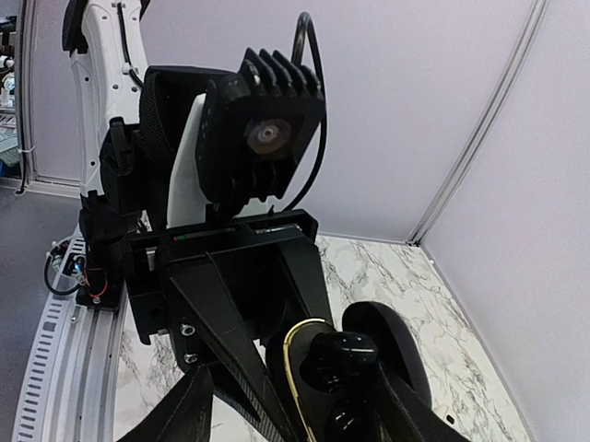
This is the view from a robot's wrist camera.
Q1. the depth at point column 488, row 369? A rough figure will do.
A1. About 53 centimeters.

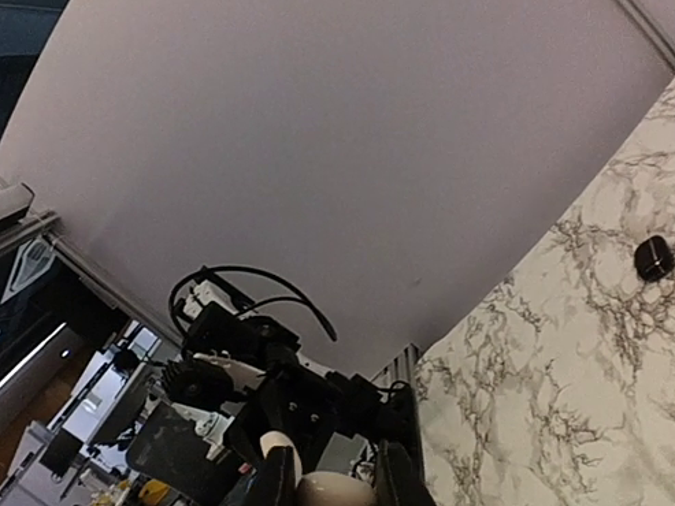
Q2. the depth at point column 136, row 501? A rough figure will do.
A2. About 285 centimeters.

